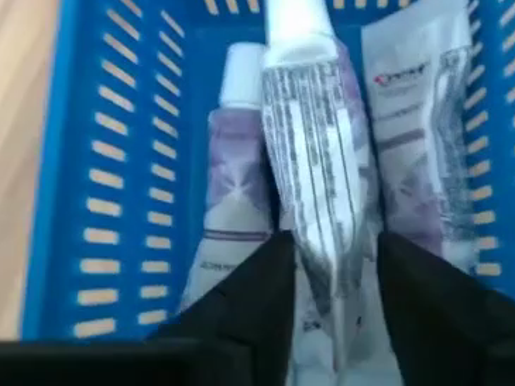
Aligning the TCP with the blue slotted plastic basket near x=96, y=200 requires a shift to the left.
